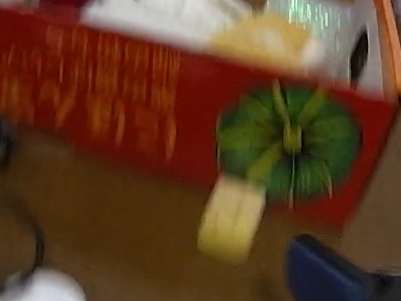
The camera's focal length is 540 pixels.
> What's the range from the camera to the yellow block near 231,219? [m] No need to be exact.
0.21
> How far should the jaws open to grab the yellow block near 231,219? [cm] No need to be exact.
2
